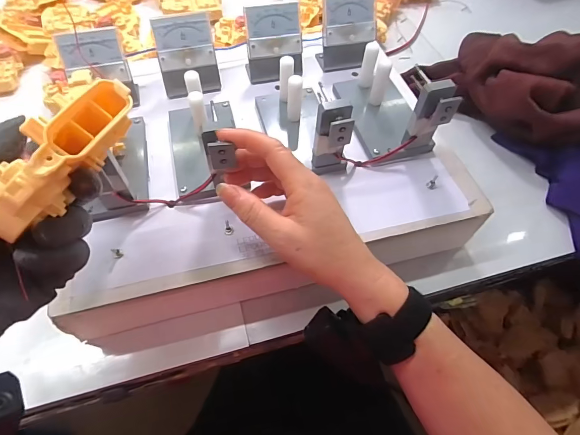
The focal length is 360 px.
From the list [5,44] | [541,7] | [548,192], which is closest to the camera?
[548,192]

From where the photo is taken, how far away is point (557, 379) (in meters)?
0.871

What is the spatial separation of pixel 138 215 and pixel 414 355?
260 mm

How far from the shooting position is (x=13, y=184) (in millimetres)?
168

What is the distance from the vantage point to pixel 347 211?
13.34 inches

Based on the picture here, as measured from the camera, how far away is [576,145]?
443 millimetres

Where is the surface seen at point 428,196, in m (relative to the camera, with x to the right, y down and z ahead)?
(0.133, -0.021, 0.349)

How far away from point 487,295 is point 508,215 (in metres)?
0.649

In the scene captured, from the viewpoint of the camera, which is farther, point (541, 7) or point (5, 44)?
point (541, 7)

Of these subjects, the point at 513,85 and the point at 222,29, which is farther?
the point at 222,29

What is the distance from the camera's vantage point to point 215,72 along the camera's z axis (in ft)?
1.347

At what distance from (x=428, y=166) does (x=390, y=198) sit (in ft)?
0.207

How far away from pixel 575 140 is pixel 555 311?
750mm

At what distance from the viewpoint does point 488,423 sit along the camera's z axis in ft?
0.816

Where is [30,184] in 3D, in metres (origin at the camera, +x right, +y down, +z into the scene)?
(-0.128, -0.016, 0.170)

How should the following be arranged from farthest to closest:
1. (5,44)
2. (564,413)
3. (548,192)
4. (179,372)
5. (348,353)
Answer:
(564,413) → (5,44) → (548,192) → (179,372) → (348,353)

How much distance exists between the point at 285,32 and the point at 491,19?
45.8 cm

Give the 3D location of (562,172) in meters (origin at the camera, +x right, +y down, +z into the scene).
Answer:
(0.322, -0.054, 0.435)

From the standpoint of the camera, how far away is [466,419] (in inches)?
9.97

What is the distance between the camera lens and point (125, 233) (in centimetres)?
31.7

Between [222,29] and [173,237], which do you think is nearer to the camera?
[173,237]

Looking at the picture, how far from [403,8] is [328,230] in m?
0.600

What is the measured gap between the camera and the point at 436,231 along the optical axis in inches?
13.73
